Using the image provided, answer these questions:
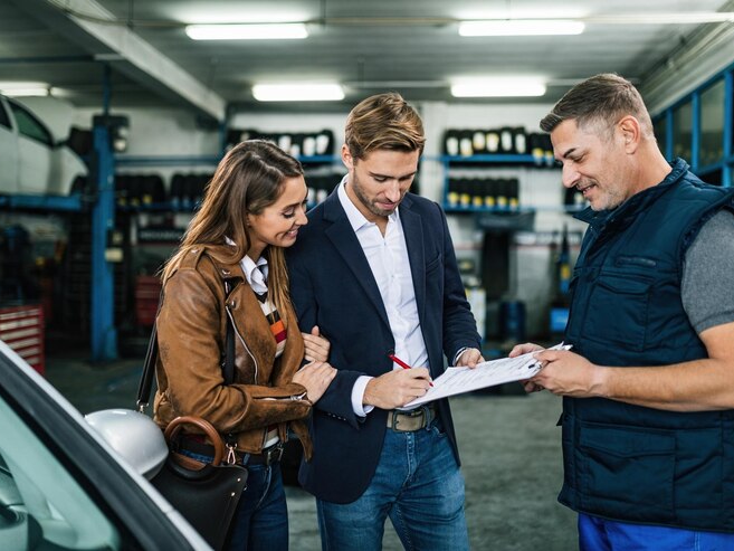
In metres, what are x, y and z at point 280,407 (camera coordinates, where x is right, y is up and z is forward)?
(-0.20, -0.31, 1.54)

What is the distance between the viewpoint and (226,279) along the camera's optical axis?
5.09ft

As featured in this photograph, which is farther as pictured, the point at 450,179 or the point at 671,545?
the point at 450,179

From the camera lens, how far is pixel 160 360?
1589 mm

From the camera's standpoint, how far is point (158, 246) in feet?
38.8

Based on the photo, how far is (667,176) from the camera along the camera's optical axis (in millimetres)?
1393

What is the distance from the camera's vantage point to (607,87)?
55.3 inches

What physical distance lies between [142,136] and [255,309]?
11325 millimetres

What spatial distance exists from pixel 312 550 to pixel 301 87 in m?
7.57

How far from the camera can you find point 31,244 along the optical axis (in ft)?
42.0

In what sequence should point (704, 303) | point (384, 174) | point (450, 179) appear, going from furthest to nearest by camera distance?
point (450, 179) > point (384, 174) > point (704, 303)

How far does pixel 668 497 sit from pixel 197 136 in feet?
37.9

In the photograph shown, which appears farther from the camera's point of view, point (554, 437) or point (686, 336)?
point (554, 437)

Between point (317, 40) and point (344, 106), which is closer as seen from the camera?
point (317, 40)

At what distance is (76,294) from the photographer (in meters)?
11.6

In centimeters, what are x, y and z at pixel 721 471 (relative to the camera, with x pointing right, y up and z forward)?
(71, -39, 129)

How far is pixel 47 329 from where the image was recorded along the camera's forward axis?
1192 cm

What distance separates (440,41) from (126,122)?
416 cm

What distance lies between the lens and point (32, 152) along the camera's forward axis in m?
7.82

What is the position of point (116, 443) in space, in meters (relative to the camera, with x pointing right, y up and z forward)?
(-0.44, -0.29, 1.15)

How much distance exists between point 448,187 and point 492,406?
5096 millimetres

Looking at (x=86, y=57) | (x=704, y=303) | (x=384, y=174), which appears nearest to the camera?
(x=704, y=303)

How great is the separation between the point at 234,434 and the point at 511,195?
9618mm
